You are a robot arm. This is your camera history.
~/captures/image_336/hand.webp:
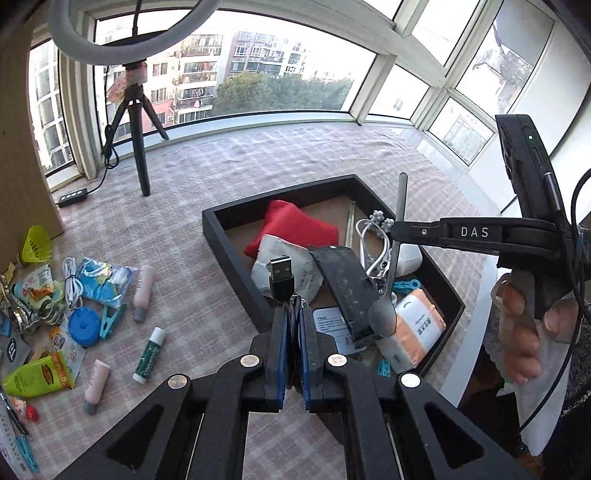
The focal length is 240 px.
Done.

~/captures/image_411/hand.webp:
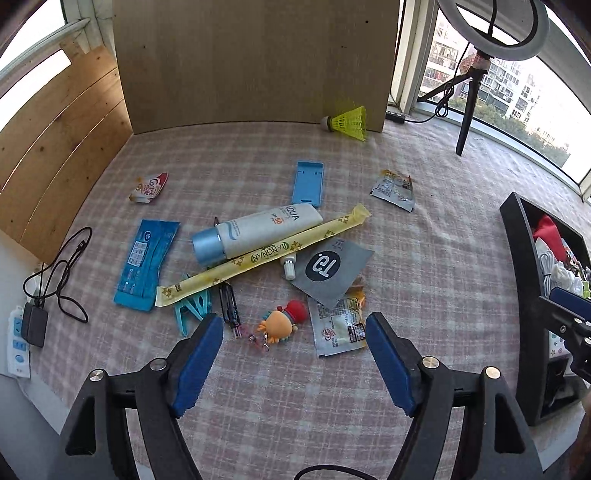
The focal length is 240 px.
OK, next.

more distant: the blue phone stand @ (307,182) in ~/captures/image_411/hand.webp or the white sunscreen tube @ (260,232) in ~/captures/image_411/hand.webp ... The blue phone stand.
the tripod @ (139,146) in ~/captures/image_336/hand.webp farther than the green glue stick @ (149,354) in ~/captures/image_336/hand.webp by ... 91 mm.
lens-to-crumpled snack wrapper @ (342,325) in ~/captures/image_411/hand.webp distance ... 207 mm.
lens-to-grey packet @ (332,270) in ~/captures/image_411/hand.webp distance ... 223 mm.
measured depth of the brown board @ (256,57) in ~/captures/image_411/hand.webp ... 301 mm.
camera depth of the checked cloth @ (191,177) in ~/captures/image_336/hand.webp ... 391 mm.
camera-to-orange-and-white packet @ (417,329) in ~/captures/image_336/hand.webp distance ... 275 mm.
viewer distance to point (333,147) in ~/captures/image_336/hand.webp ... 615 mm.
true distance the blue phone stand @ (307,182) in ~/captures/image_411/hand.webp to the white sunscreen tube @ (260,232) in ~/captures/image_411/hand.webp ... 112 mm.
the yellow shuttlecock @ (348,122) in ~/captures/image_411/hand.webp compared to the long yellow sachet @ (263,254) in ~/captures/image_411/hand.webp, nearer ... The long yellow sachet.
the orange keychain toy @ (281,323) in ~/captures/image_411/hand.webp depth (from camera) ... 201 mm.
